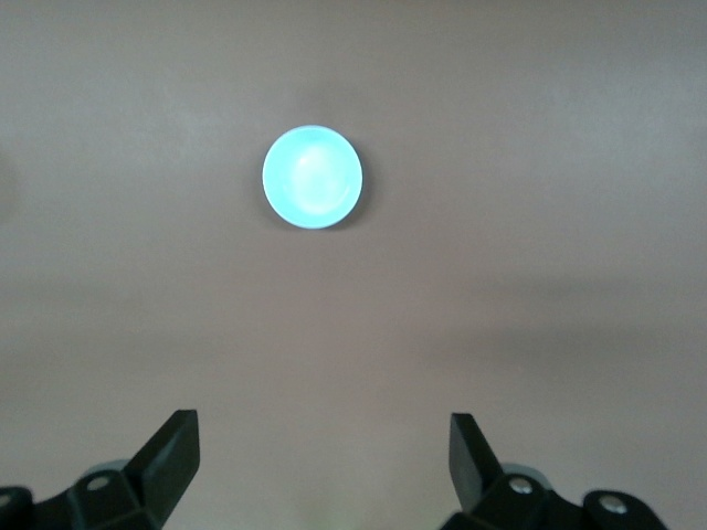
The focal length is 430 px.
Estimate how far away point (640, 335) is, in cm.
58.0
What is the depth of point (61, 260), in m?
0.58
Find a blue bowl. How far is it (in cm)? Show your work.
Location: (312, 178)
Endpoints: (312, 125), (312, 229)
Size in the image = 229 − 125 = 104 px
Physical size ≈ 12.5 cm
Distance = focal length × physical size ÷ size in the image = 430 × 12.5 ÷ 104 = 51.7 cm
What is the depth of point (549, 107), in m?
0.53
